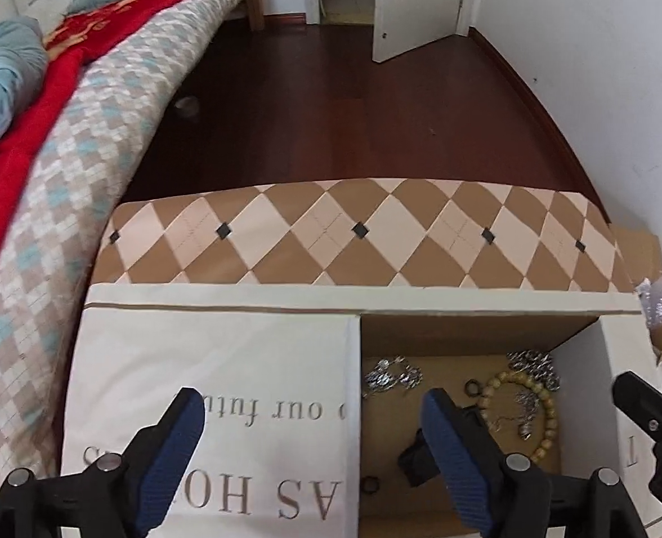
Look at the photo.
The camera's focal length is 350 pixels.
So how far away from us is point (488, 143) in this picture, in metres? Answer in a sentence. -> The distance between the lens and point (488, 143) is 1.065 metres.
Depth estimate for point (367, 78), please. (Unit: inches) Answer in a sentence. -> Looking through the camera, point (367, 78) is about 49.3 inches away.
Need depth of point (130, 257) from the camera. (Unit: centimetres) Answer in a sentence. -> Seen from the camera, point (130, 257) lies at a depth of 28.5 centimetres.
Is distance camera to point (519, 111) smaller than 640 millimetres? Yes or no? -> No.
